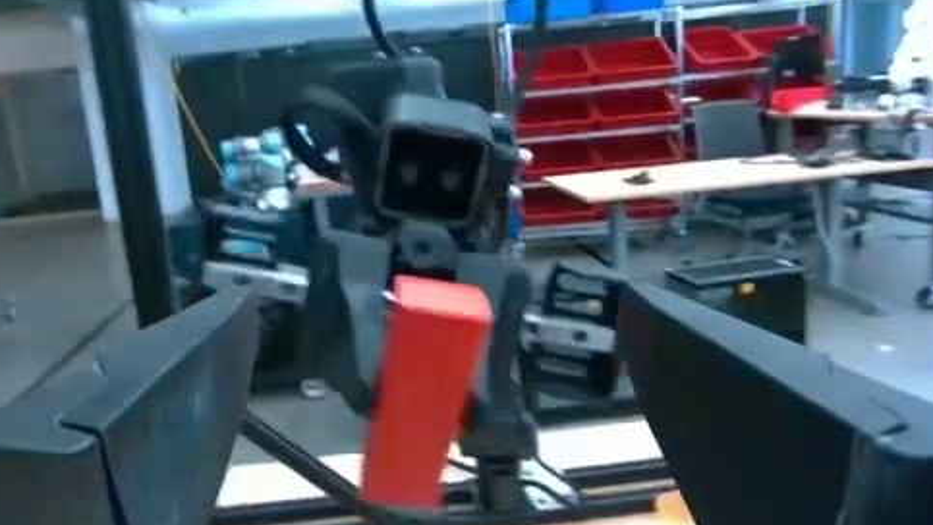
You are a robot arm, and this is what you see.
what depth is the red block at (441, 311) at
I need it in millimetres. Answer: 152 mm.
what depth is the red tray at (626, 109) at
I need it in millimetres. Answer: 4464 mm.
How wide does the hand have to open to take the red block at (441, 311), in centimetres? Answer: 2.3 cm.
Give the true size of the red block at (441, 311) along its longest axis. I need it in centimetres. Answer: 6.4 cm.
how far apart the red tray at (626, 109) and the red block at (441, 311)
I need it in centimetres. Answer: 472.5 cm.
